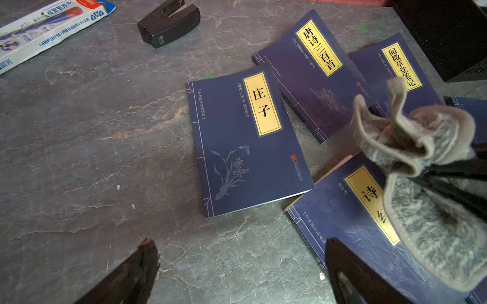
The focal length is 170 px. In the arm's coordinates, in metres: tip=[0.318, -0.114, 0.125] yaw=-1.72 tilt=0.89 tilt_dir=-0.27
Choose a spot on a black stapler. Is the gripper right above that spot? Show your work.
Black stapler: at (173, 19)
Spot straight below the gripper: (227, 238)
Error right in the image: about -0.098 m
Error up in the image: about 0.304 m
Image right, in the arm's axes = (cos(yaw), sin(yaw)) = (cos(-1.72), sin(-1.72)) = (-0.149, -0.989)
Image up, in the arm's axes = (-sin(yaw), cos(yaw)) = (0.989, -0.149)
Move = error right * image right + error up * image up = -0.098 * (-0.149, -0.989) + 0.304 * (0.989, -0.149) = (0.315, 0.052) m
Goal = tip + move = (0.318, -0.114) + (0.315, 0.052) = (0.633, -0.062) m
Distance to move = sqrt(0.315^2 + 0.052^2) = 0.319 m
Lined up (within 0.02 m)? 0.319 >= 0.02, so no
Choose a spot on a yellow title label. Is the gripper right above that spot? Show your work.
Yellow title label: at (393, 52)
Spot straight below the gripper: (227, 238)
Error right in the image: about 0.314 m
Error up in the image: about 0.305 m
Image right, in the arm's axes = (cos(yaw), sin(yaw)) = (cos(-1.72), sin(-1.72)) = (-0.149, -0.989)
Image up, in the arm's axes = (-sin(yaw), cos(yaw)) = (0.989, -0.149)
Move = error right * image right + error up * image up = 0.314 * (-0.149, -0.989) + 0.305 * (0.989, -0.149) = (0.255, -0.356) m
Goal = tip + move = (0.318, -0.114) + (0.255, -0.356) = (0.573, -0.470) m
Distance to move = sqrt(0.255^2 + (-0.356)^2) = 0.438 m
Lined up (within 0.02 m)? 0.438 >= 0.02, so no
